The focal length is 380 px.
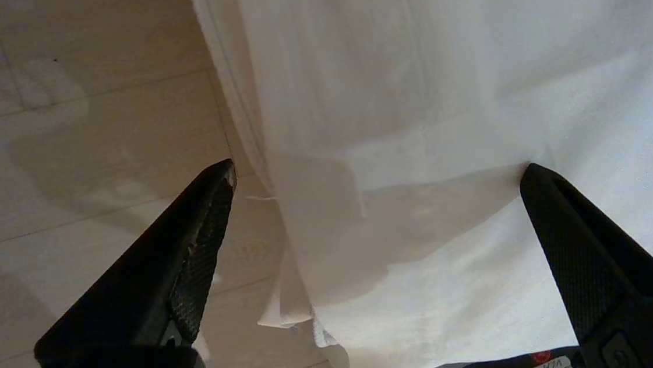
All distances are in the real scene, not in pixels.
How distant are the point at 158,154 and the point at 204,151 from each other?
7.7 cm

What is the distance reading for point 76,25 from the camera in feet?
1.977

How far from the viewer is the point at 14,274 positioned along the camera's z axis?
65.6 cm

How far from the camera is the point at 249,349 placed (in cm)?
76.5

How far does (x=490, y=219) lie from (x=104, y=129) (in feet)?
2.179

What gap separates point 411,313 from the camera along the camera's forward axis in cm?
15.2

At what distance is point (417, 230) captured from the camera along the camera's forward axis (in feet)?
0.415

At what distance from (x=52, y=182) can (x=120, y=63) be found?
22.6 centimetres

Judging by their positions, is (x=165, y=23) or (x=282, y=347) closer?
(x=165, y=23)

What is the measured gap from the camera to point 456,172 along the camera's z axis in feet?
0.382

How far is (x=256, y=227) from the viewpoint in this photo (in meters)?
0.739

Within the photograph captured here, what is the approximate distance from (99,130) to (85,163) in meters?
0.060

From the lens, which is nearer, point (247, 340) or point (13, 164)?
point (13, 164)

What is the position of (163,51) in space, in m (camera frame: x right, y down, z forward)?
(-0.263, -0.213, 0.627)

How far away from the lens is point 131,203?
679mm

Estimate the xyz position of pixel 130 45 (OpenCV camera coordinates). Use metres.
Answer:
(-0.310, -0.219, 0.618)

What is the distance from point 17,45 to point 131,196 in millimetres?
273

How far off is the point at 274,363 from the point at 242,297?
0.526 feet

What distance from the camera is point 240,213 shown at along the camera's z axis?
2.418 feet

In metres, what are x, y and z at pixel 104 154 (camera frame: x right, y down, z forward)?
(-0.367, -0.049, 0.645)
